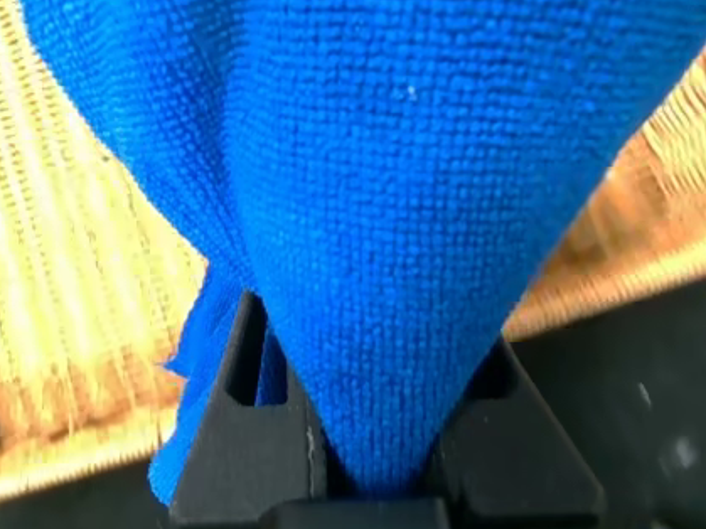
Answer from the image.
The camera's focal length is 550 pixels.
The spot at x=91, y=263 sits 28.0 cm from the camera.
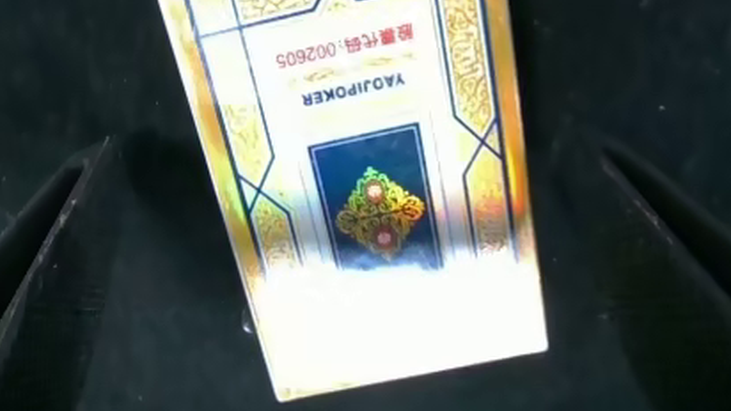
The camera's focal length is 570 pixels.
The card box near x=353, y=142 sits 11.2 cm from the camera.
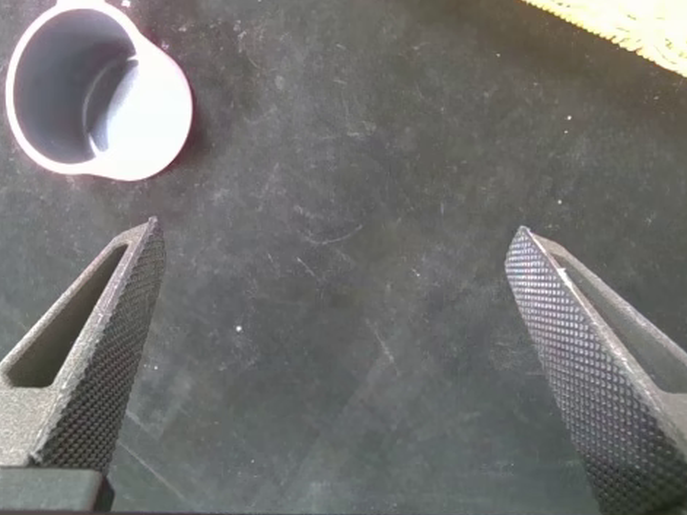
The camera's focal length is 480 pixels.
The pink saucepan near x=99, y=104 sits 28.7 cm from the camera.
